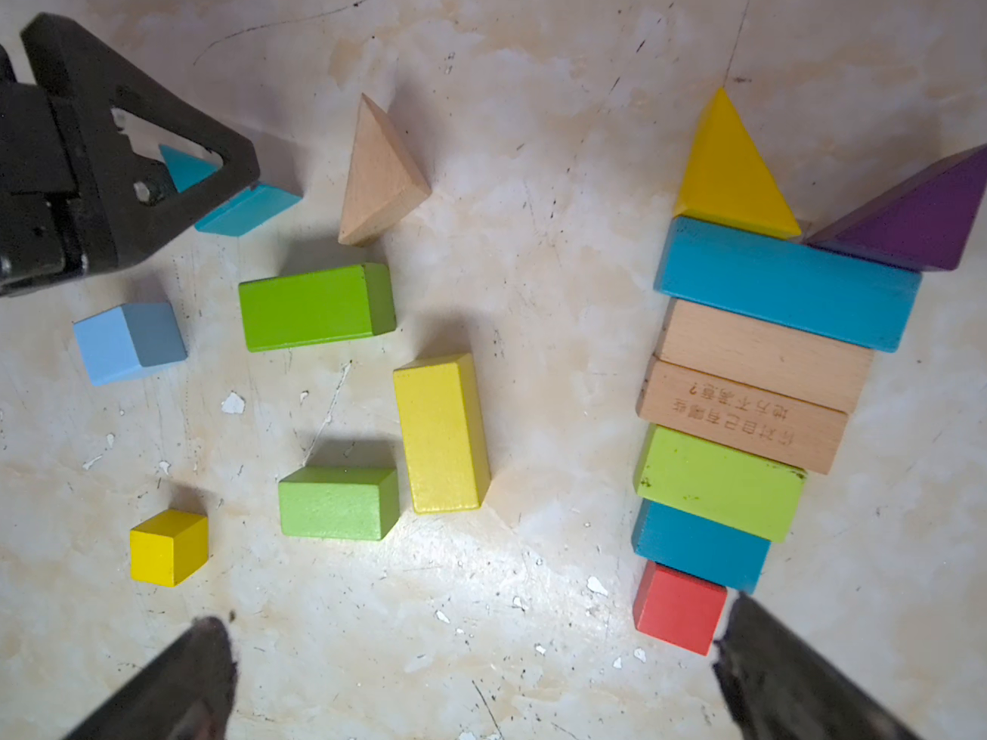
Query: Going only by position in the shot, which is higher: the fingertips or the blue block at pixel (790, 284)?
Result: In the shot, the blue block at pixel (790, 284) appears higher than the fingertips.
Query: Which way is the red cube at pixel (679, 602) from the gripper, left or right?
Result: Right, I think.
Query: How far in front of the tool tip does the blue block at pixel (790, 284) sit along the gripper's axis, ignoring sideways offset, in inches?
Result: 4.9 inches from the fingertips.
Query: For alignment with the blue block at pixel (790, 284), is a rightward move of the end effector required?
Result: Yes
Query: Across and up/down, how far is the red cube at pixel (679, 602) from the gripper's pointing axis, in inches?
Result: In the gripper frame, pointing the fingers straight at the red cube at pixel (679, 602) calls for a shift of 3.3 inches right and 3.8 inches down.
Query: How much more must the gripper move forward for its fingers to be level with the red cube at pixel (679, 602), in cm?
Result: The red cube at pixel (679, 602) is 8.8 centimeters ahead.
